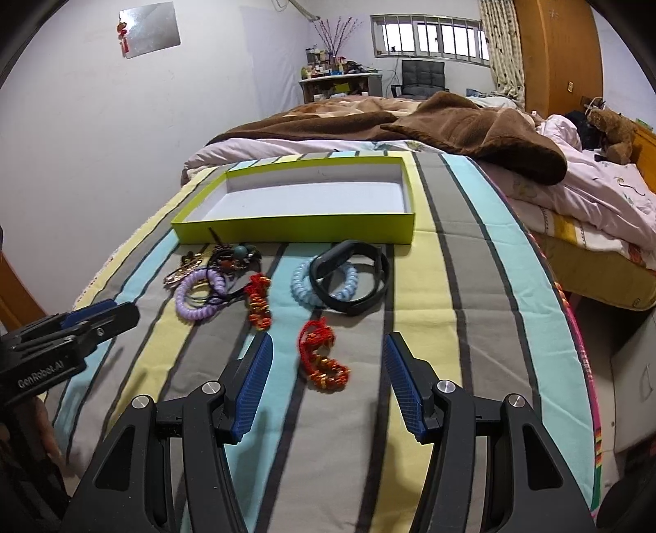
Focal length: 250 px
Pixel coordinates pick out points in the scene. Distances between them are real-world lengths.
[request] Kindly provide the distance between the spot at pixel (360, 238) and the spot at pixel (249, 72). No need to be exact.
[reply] Somewhere around 206 cm.
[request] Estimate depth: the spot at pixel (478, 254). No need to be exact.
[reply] Depth: 20 cm.
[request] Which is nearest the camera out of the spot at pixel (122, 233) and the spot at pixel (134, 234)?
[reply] Closer: the spot at pixel (134, 234)
